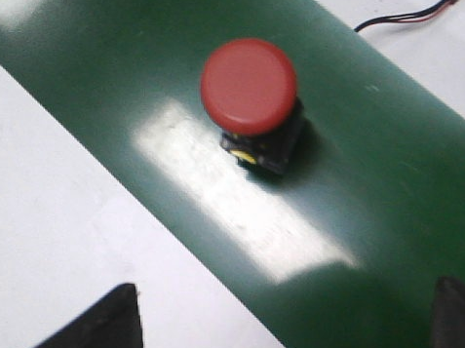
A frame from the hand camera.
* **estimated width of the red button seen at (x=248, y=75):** 38 millimeters.
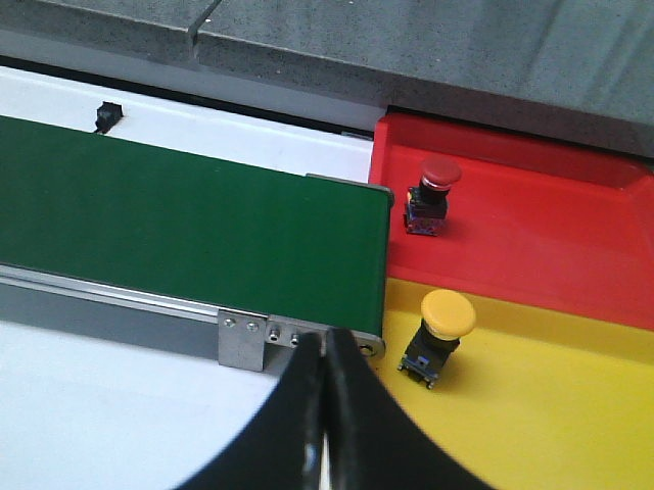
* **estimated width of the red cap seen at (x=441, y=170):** 36 millimeters.
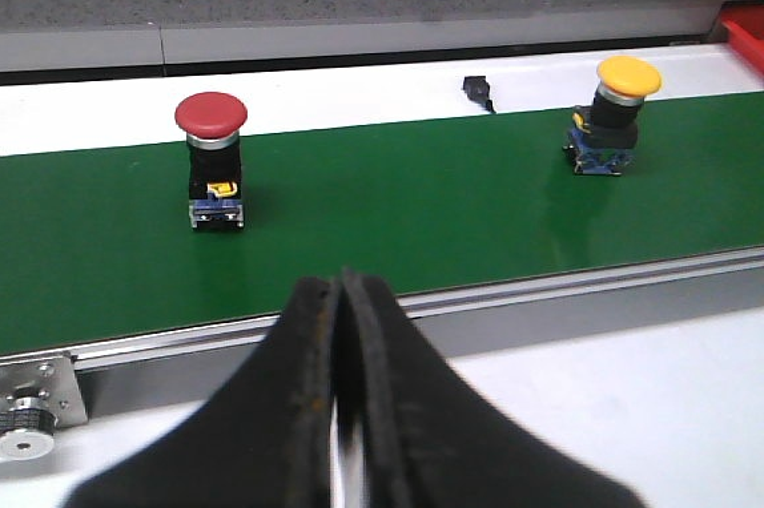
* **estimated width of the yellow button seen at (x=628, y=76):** 36 millimeters.
